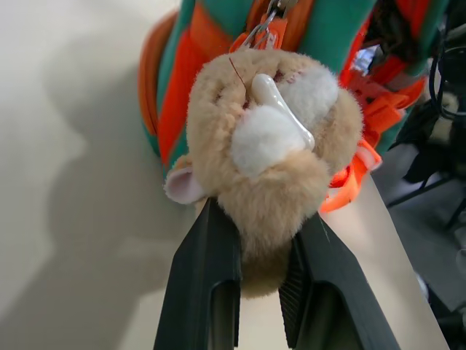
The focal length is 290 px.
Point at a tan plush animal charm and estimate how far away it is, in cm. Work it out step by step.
Pixel: (274, 127)
Opposite edges: (187, 125), (322, 202)
Apparent span = sqrt((322 - 187)**2 + (202 - 125)**2) = 155 px
True span ~ 4.0 cm
Distance from the camera = focal length * true span / apparent span = 290 * 4.0 / 155 = 7.5 cm
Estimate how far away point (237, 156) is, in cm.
7.0
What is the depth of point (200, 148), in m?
0.07
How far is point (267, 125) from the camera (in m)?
0.07
